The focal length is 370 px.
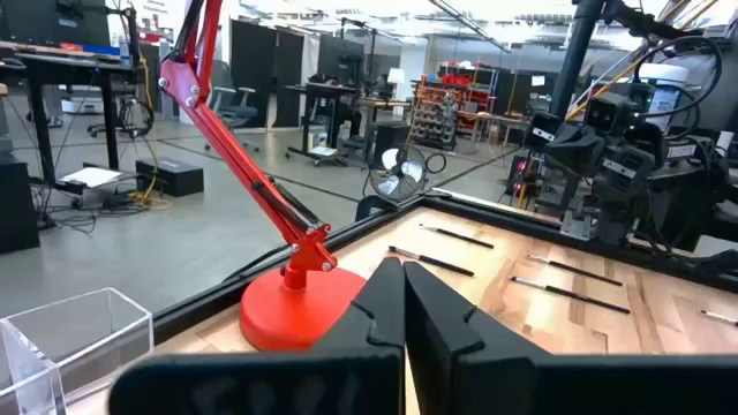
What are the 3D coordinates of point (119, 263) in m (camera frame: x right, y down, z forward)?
(-1.145, 0.238, 1.675)

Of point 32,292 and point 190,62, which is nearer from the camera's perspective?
point 190,62

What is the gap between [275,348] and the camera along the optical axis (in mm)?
288

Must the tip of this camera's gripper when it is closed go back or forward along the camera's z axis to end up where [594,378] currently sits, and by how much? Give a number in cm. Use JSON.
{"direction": "back", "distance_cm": 7.3}

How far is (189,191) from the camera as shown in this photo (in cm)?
247.5

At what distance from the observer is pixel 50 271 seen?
157.8 centimetres

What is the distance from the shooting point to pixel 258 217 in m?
2.20

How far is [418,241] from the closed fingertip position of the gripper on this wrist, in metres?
0.36

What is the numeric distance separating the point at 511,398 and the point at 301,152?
327.3 centimetres

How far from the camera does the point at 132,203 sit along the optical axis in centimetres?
220.9

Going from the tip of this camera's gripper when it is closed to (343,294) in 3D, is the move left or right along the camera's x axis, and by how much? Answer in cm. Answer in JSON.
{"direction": "left", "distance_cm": 3.7}

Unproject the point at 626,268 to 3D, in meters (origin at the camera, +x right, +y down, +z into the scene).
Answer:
(0.309, 0.070, 0.450)

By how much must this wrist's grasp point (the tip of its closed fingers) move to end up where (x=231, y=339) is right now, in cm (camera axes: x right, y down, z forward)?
(-12.0, 8.2, 18.1)

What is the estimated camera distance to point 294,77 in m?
4.15

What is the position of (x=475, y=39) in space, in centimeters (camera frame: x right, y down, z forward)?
(107.9, -178.8, 388.0)

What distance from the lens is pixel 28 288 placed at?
147.0 cm

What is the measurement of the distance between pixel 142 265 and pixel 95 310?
64.25 inches

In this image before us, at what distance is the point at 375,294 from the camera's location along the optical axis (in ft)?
0.26

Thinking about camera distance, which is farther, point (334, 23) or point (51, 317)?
point (334, 23)

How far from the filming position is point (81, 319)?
0.27 m

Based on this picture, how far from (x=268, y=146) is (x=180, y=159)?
2.546 feet

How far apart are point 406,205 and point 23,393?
1.405 ft

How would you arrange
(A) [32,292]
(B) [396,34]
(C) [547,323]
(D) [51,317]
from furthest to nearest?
(B) [396,34] → (A) [32,292] → (C) [547,323] → (D) [51,317]

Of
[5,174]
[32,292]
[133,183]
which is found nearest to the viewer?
[32,292]

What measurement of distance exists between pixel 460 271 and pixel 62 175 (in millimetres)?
2837

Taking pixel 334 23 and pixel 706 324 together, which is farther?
pixel 334 23

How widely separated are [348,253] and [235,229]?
1.77m
